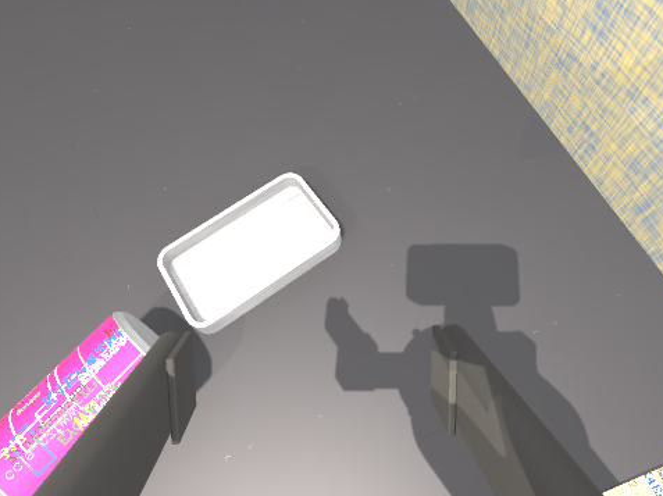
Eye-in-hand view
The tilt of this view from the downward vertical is 24°.
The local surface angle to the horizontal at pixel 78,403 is 13°.
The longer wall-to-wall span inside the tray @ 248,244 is 13 centimetres.
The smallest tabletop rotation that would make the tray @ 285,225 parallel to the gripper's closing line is 33°.
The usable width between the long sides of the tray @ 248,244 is 7 centimetres.
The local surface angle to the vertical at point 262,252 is 90°.
